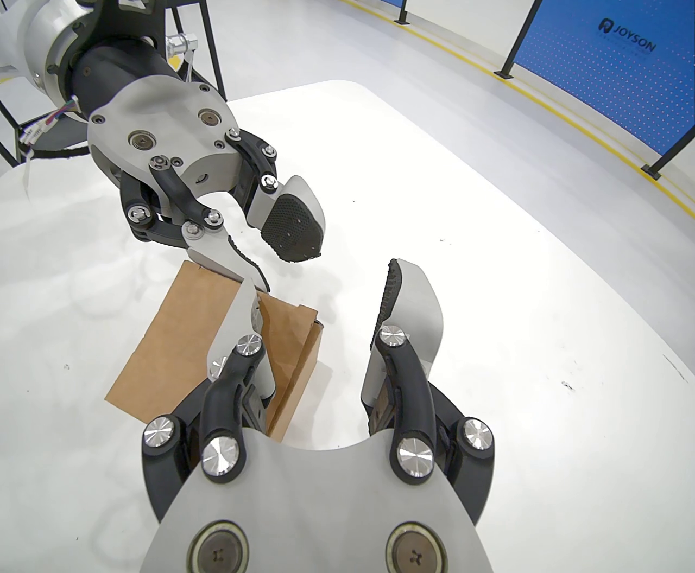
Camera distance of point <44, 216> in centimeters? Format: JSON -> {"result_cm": 28.6}
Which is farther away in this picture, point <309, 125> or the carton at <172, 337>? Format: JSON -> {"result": "point <309, 125>"}
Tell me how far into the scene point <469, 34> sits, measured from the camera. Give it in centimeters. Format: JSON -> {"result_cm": 215.1}
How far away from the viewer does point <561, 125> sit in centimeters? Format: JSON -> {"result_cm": 175.0}
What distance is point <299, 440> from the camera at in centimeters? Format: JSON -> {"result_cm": 19.1}
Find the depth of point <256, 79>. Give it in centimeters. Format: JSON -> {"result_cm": 181.3}
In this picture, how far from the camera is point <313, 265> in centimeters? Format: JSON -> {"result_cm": 26.5}
